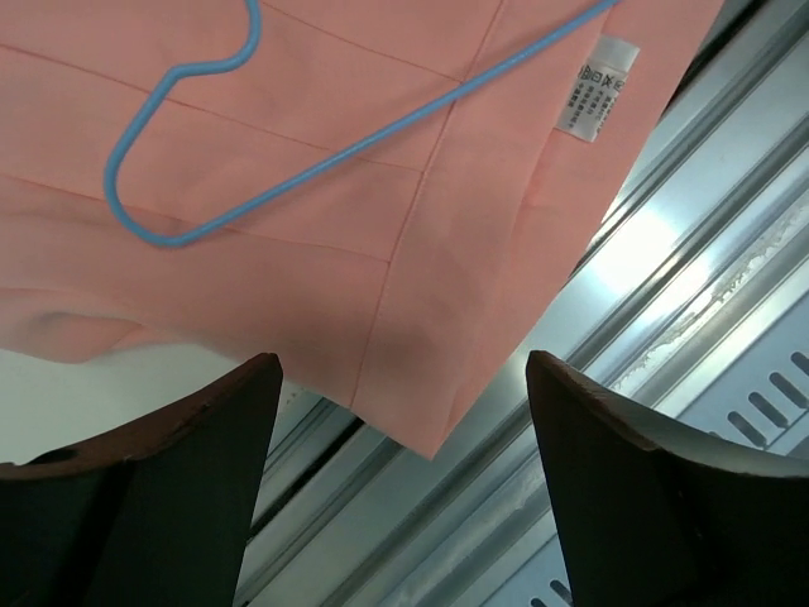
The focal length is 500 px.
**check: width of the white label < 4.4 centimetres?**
Yes.

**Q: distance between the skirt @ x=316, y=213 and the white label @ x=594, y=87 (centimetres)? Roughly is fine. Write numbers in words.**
Twelve centimetres.

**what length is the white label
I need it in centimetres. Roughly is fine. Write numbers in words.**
Four centimetres.

